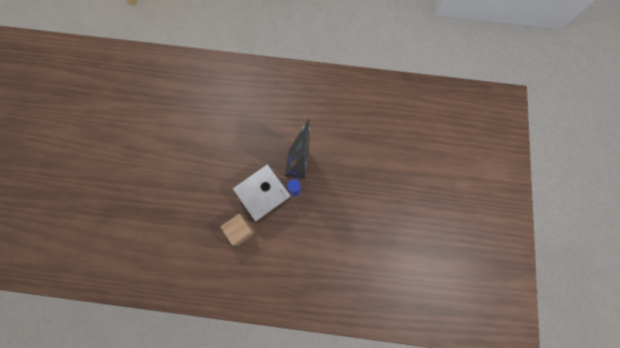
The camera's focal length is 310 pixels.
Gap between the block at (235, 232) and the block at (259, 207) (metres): 0.017 m
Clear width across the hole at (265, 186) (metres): 0.020 m
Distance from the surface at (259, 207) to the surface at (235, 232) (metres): 0.063 m
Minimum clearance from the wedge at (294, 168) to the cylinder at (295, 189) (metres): 0.015 m
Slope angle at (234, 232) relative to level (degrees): 0 degrees
